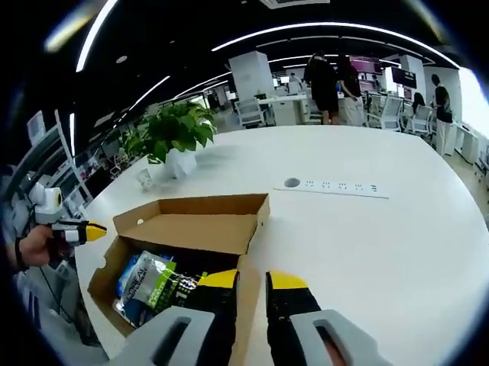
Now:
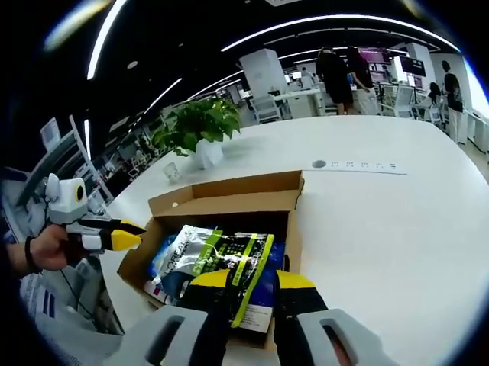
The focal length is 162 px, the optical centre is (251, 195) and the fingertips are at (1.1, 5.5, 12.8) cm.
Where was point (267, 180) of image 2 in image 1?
[233, 202]
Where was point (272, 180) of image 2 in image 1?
[237, 203]
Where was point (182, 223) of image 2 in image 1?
[143, 246]
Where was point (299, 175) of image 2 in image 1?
[264, 200]
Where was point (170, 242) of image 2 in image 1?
[134, 262]
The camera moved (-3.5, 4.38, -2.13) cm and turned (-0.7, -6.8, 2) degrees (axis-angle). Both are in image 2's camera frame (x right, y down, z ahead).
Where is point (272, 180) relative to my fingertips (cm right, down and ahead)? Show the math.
In image 1: (237, 203)
Lens distortion: small
With the camera's turn undone = (237, 203) rotated by (0.7, 6.8, -2) degrees = (257, 201)
Parallax in y = 201 - 180 = 21 px
Pixels from centre = 201 - 195 = 6 px
Depth = (focal length * move down - pixels from centre * move ahead) / parallax = (162 * 4.38 - 6 * (-2.13)) / 21 = (709.56 - (-12.78)) / 21 = 722.34 / 21 = 34.4 cm
Right of the camera = (x - centre x) * depth / focal length = (272 - 251) * 34.4 / 162 = 4.5 cm
Down from the camera = (y - centre y) * depth / focal length = (180 - 195) * 34.4 / 162 = -3.2 cm
From the fingertips = (right, down, depth) - fingertips = (4.5, -3.2, 34.4) - (1.1, 5.5, 12.8) = (3.4, -8.7, 21.6) cm
Would the fingertips close on that exact spot? no
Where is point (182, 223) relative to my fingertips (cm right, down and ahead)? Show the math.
In image 1: (143, 246)
Lens distortion: too large to triangulate
Depth: about 27.8 cm
Right of the camera: about -12.7 cm
Down from the camera: about 5.1 cm
From the fingertips = (right, down, depth) - fingertips = (-12.7, 5.1, 27.8) - (1.1, 5.5, 12.8) = (-13.8, -0.4, 15.0) cm
Would the fingertips close on that exact spot? no
